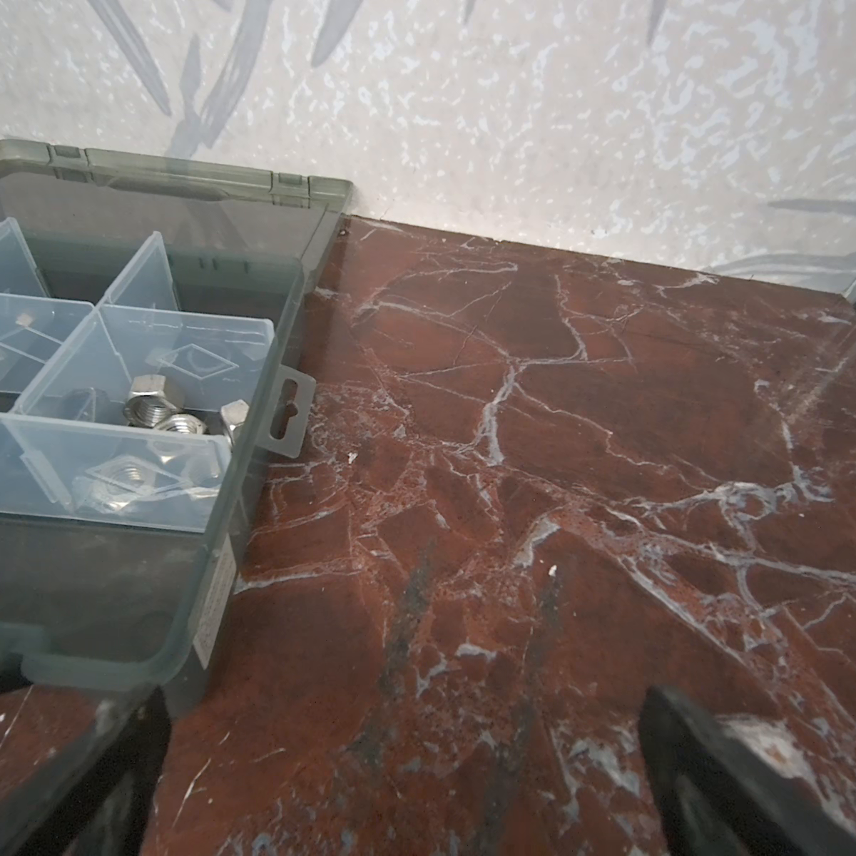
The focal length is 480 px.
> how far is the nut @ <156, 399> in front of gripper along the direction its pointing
14.0cm
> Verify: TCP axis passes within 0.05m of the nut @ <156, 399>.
No
